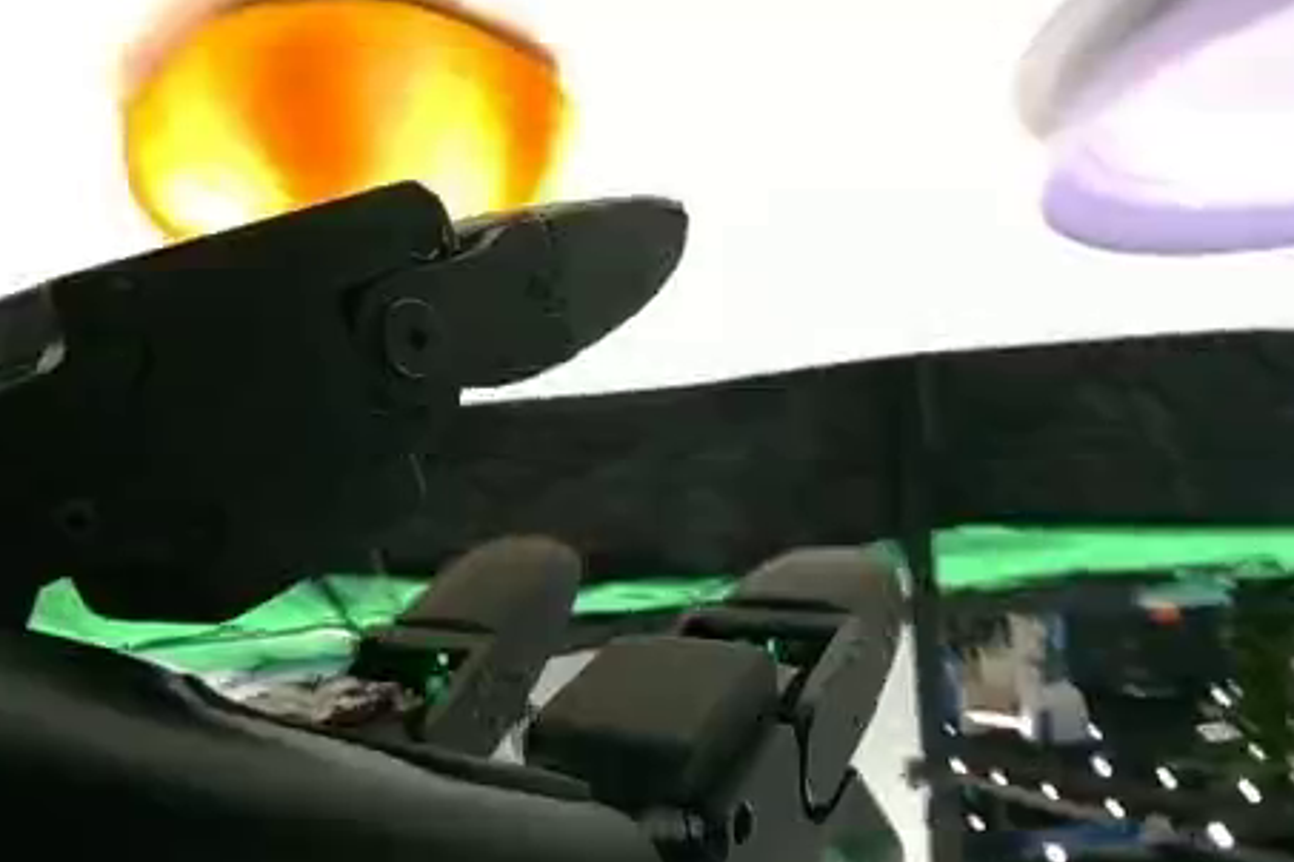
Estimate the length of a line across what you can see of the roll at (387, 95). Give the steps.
Physical size ≈ 10.3 cm
Edge pixels: (117, 119), (561, 80)
Size in pixels = √((561 − 117)² + (119 − 80)²) = 446 px
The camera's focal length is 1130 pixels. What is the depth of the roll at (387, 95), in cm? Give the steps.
Depth = focal length × physical size ÷ size in pixels = 1130 × 10.3 ÷ 446 = 26.1 cm
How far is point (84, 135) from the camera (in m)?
0.27
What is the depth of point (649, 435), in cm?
84.1
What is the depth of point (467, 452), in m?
0.82
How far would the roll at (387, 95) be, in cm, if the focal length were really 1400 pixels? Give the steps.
Depth = focal length × physical size ÷ size in pixels = 1400 × 10.3 ÷ 446 = 32.3 cm
